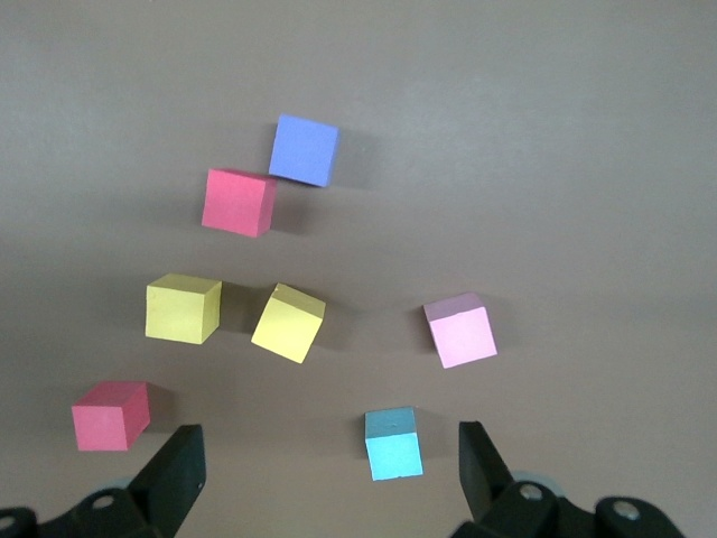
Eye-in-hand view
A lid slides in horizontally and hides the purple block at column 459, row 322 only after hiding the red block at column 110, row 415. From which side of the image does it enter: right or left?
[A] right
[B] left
[B] left
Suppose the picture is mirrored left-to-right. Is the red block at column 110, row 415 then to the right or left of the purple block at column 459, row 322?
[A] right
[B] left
[A] right
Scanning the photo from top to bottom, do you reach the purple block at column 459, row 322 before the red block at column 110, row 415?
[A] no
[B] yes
[B] yes
